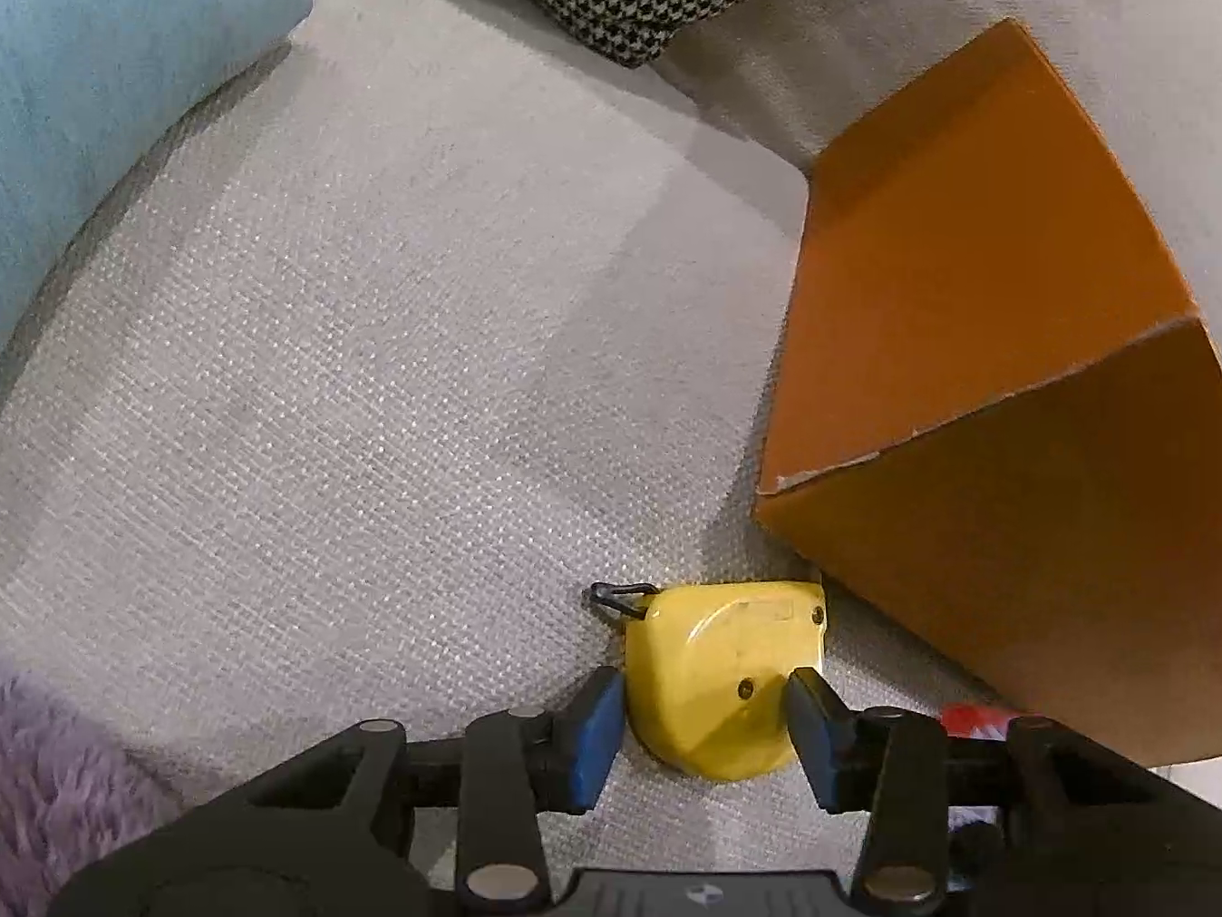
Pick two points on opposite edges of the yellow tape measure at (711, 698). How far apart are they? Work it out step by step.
Physical span ≈ 4.5 cm
Edge pixels: (707, 584), (714, 781)
Span in the image = √((714 - 707)² + (781 - 584)²) = 197 px
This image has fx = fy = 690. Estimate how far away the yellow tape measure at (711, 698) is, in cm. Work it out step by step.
Distance = focal length · physical span / span in the image = 690 · 4.5 / 197 = 15.8 cm
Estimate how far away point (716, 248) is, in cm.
21.4
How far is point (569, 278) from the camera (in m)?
0.18
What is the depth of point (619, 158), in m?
0.20
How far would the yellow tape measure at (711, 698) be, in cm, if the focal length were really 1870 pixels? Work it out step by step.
Distance = focal length · physical span / span in the image = 1870 · 4.5 / 197 = 42.7 cm
